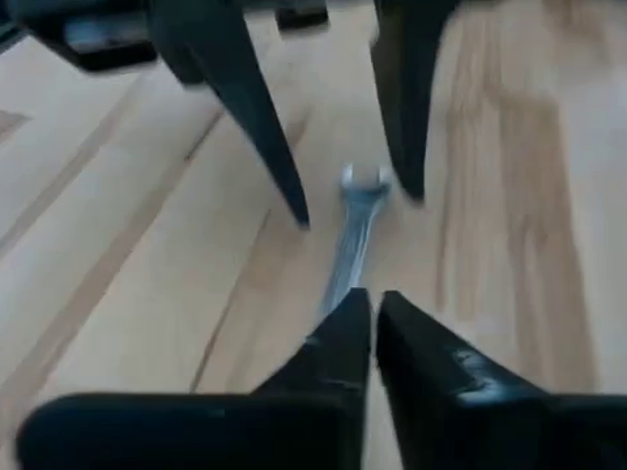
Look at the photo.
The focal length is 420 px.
[INFO] more remote of the surface at <308, 37> and the surface at <342, 332>: the surface at <308, 37>
[INFO] lens-to-surface at <406, 397> distance: 2.9 inches
[INFO] camera range to the surface at <494, 290>: 6.4 inches
[INFO] further back: the surface at <203, 243> or the surface at <487, 372>: the surface at <203, 243>
